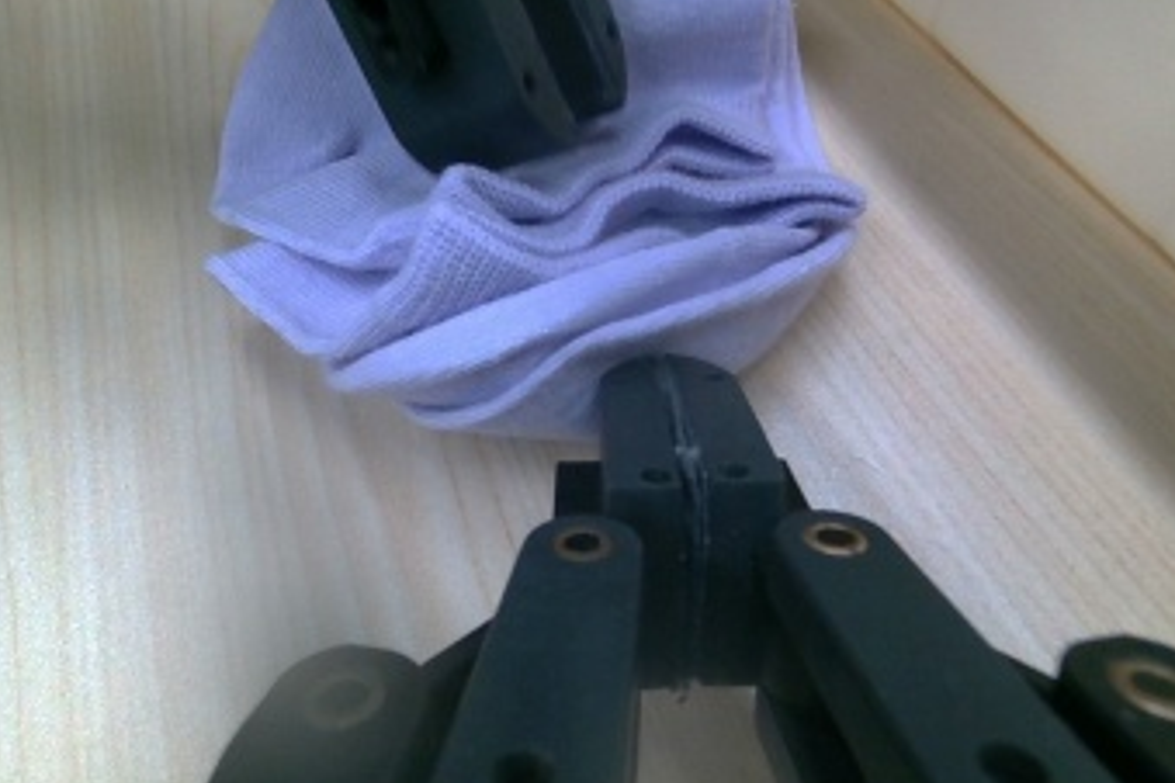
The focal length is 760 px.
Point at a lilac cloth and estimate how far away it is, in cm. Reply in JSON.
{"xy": [469, 282], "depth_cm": 8.7}
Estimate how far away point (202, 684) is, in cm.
10.6
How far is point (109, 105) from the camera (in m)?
0.168
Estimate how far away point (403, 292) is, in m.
0.088
